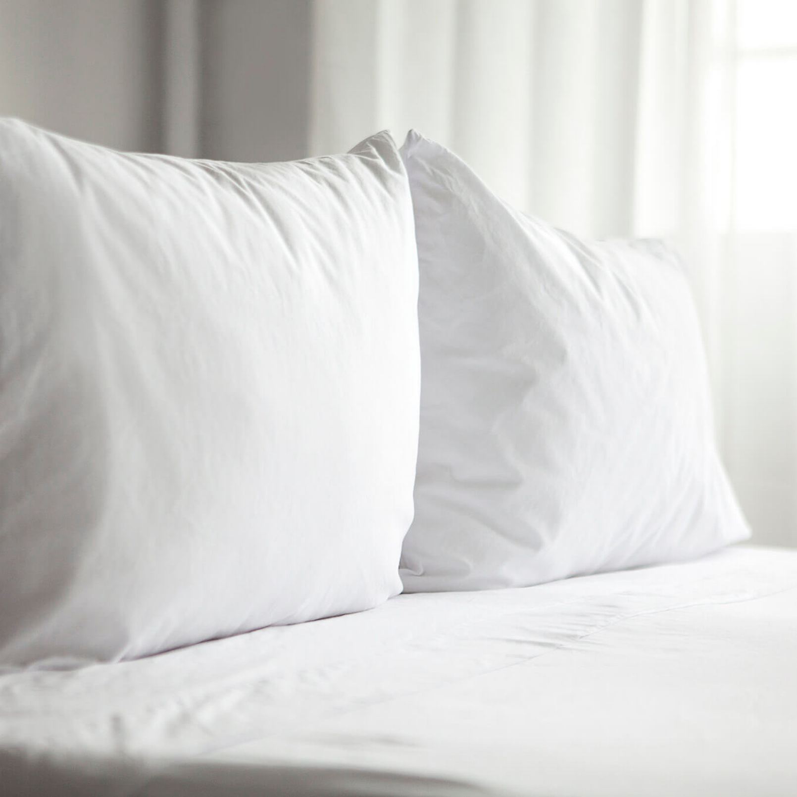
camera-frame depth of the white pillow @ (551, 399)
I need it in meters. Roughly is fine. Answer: About 1.6m
